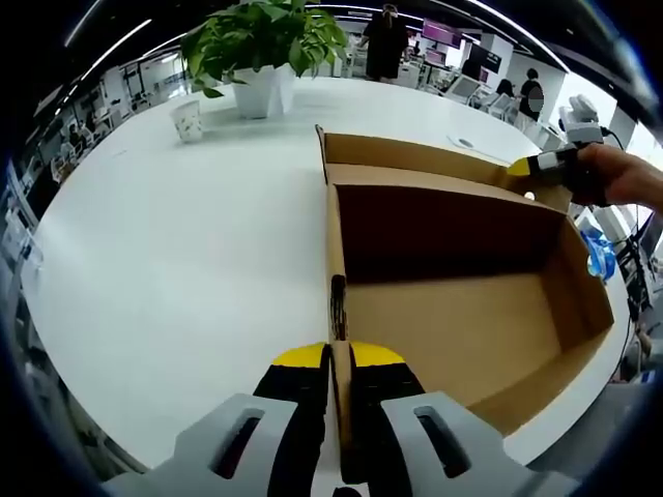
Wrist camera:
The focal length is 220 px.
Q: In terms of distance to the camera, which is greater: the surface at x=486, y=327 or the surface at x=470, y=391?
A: That's the surface at x=486, y=327.
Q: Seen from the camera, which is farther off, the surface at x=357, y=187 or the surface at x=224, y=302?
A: That's the surface at x=224, y=302.
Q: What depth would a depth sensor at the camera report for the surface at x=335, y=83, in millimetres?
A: The depth is 676 millimeters.
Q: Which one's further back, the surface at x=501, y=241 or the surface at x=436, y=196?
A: I think the surface at x=501, y=241.
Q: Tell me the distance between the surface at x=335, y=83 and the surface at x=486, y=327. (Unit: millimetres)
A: I get 890 millimeters.
